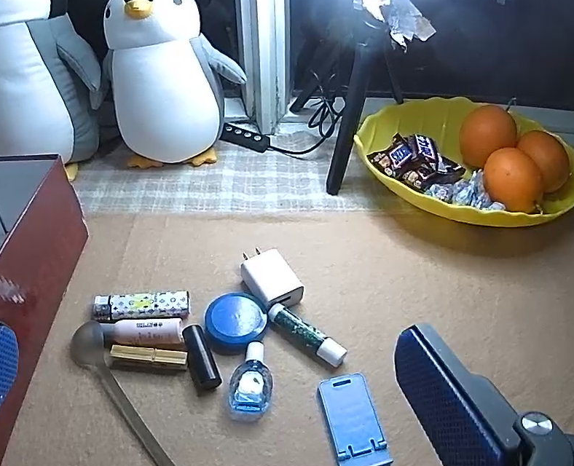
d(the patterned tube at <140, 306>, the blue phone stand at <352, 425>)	19.1 cm
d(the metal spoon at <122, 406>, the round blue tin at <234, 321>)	10.7 cm
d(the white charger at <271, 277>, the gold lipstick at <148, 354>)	11.5 cm
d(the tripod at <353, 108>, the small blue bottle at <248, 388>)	28.7 cm
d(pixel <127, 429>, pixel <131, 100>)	32.8 cm
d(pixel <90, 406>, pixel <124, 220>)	20.4 cm
